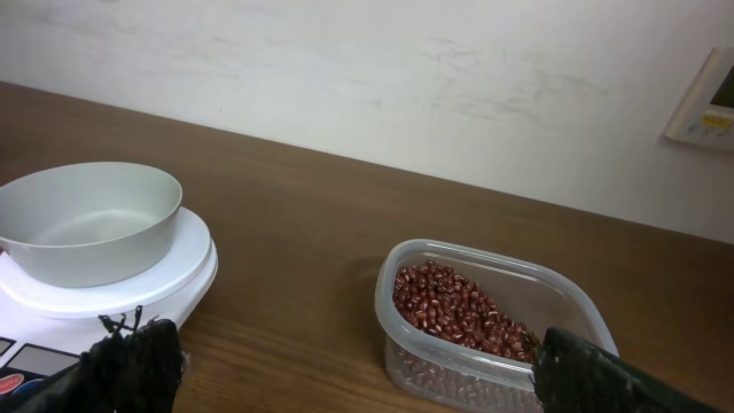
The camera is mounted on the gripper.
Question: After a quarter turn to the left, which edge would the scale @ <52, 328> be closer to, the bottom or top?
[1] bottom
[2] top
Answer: 1

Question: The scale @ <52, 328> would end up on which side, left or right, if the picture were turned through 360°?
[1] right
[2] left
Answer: 2

